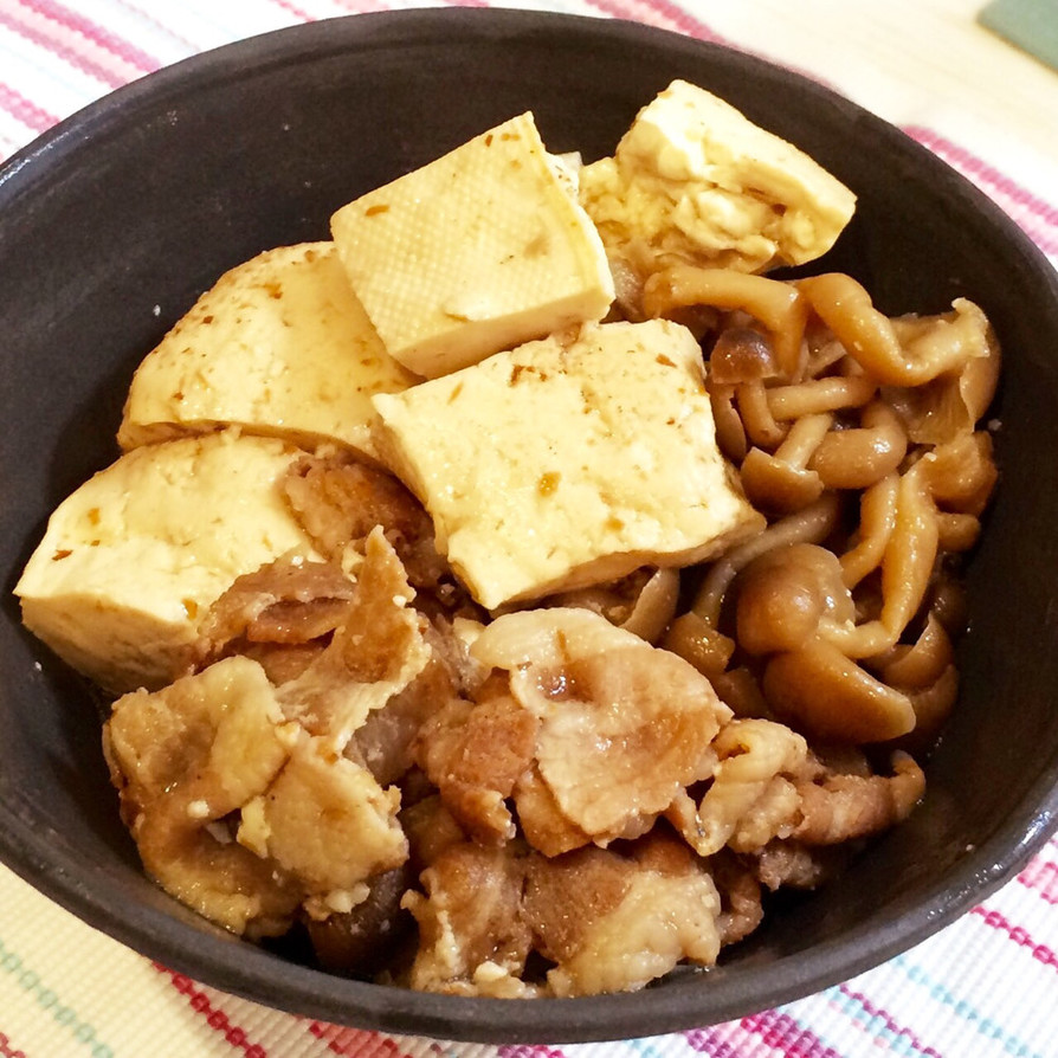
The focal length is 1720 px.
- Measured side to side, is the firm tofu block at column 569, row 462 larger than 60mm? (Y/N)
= N
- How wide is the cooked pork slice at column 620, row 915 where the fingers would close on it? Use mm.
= 25
